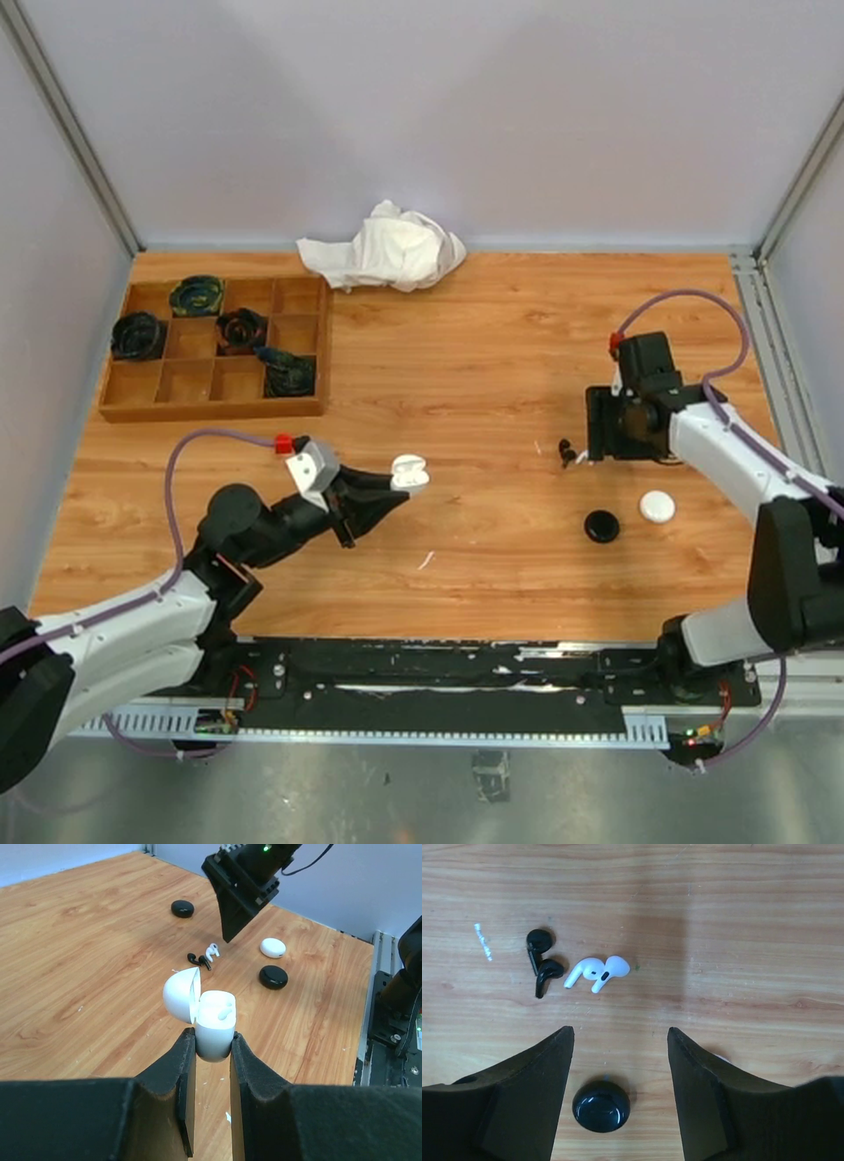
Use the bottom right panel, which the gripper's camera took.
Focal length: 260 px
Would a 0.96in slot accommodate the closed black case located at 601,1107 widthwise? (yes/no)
No
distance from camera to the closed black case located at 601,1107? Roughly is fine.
About 8in.
